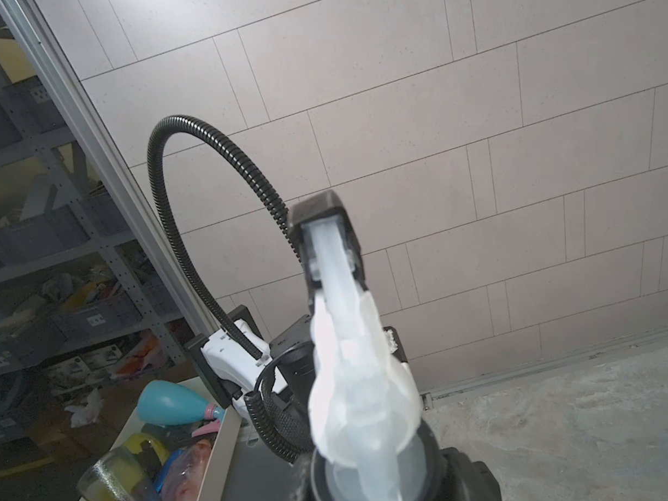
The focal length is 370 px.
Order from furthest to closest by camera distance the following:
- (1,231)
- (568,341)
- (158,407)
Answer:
(1,231) > (158,407) > (568,341)

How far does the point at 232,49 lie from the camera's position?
22.14 inches

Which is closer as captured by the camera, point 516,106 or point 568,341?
point 516,106

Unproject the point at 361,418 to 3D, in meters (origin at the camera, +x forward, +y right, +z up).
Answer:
(0.067, 0.006, -0.029)

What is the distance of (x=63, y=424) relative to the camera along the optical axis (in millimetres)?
2170

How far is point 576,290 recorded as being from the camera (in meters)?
0.679

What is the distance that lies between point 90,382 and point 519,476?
264.1 centimetres

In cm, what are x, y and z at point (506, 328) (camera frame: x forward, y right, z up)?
(72.6, 36.5, -15.4)

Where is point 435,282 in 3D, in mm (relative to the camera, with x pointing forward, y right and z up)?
(695, 200, -60)

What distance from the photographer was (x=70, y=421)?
2.162 metres

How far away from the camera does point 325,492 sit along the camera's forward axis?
0.075 m

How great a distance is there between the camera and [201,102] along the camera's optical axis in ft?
1.954

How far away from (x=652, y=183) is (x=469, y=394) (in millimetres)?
492

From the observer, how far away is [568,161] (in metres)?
0.583

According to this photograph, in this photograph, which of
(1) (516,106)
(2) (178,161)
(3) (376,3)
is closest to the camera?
(3) (376,3)

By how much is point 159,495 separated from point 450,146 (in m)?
0.764

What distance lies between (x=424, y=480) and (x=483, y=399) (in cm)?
69.9

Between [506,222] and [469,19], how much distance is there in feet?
1.021

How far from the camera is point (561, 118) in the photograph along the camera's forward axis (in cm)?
55.7

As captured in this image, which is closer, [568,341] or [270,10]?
[270,10]

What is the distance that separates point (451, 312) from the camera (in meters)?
0.720

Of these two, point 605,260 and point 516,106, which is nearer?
point 516,106

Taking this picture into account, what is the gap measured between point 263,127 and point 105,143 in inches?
9.36
